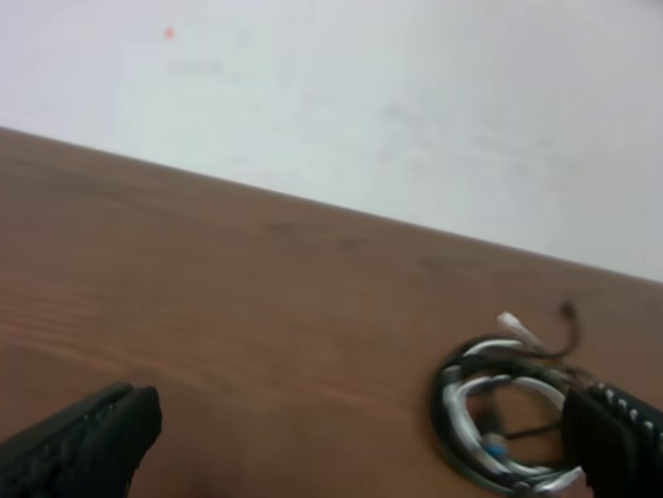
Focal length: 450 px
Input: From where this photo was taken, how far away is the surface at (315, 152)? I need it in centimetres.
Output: Around 57.4 cm.
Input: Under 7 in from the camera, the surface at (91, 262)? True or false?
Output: False.
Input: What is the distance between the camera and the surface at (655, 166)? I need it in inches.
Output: Around 22.5 in.
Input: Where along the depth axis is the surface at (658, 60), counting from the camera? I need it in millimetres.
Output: Around 510 mm.
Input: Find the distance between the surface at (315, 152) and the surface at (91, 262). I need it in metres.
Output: Around 0.286 m.
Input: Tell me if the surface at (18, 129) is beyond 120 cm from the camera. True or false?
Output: False.
